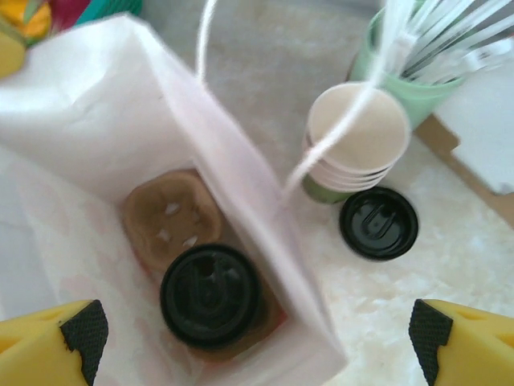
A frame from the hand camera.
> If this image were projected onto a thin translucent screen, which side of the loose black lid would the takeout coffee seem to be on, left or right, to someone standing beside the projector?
left
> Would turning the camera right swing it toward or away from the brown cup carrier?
away from
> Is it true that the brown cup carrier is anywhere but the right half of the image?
yes
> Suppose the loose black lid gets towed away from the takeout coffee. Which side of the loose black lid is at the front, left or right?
right
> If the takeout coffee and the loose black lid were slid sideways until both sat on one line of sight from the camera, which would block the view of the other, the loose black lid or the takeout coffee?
the takeout coffee
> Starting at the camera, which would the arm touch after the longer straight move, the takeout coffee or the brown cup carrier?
the brown cup carrier
